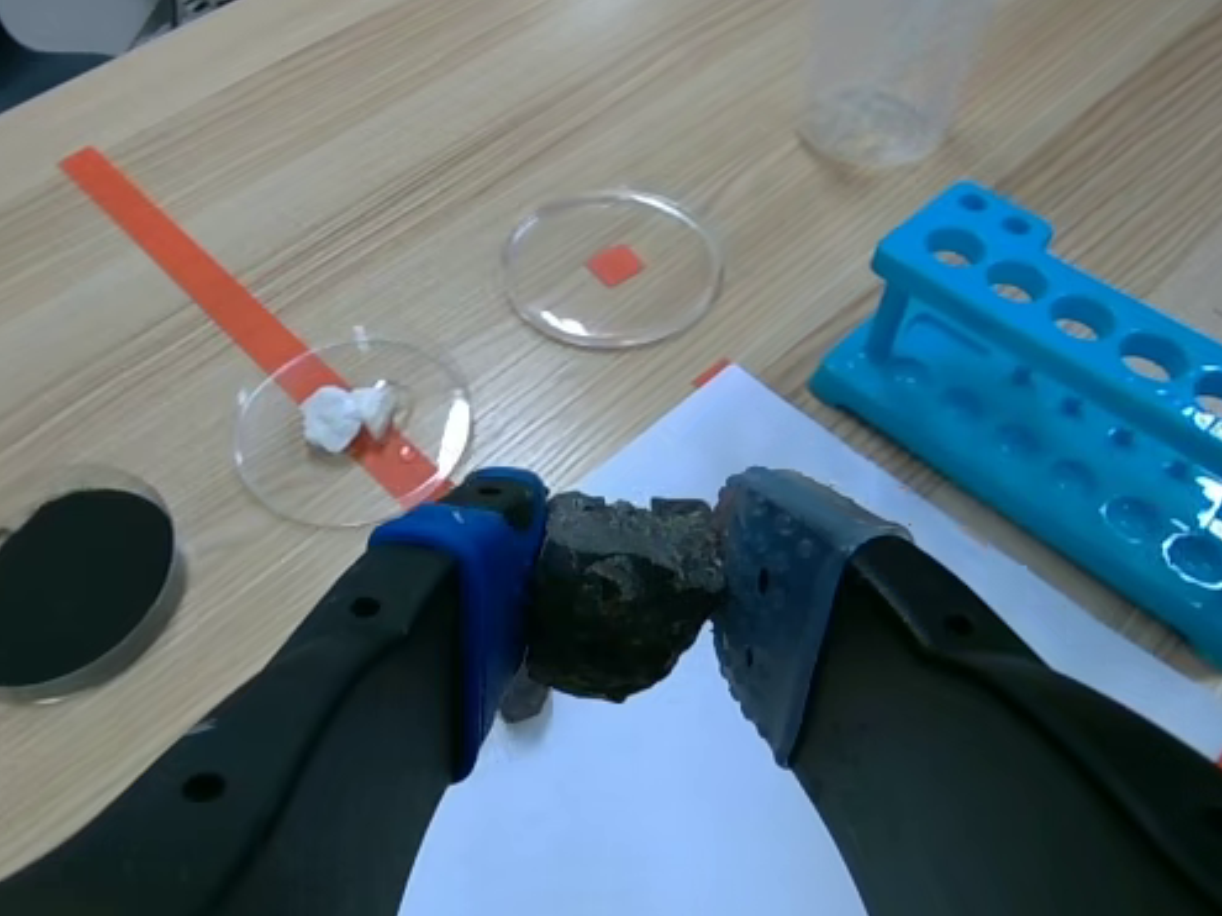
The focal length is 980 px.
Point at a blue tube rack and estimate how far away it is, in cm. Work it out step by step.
Position in the image: (1159, 512)
Edge pixels: (1020, 524), (1163, 314)
Apparent size = sqrt((1163 - 1020)**2 + (524 - 314)**2) = 254 px
Physical size ~ 7.7 cm
Distance from the camera = focal length * physical size / apparent size = 980 * 7.7 / 254 = 29.7 cm
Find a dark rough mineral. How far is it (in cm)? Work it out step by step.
Position in the image: (625, 591)
Edge pixels: (535, 590), (714, 606)
Apparent size = sqrt((714 - 535)**2 + (606 - 590)**2) = 180 px
Physical size ~ 2.3 cm
Distance from the camera = focal length * physical size / apparent size = 980 * 2.3 / 180 = 12.5 cm
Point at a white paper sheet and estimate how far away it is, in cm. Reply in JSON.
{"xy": [630, 904], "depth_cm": 26.8}
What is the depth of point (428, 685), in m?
0.102
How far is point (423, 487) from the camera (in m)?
0.351
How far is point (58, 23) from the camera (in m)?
1.599
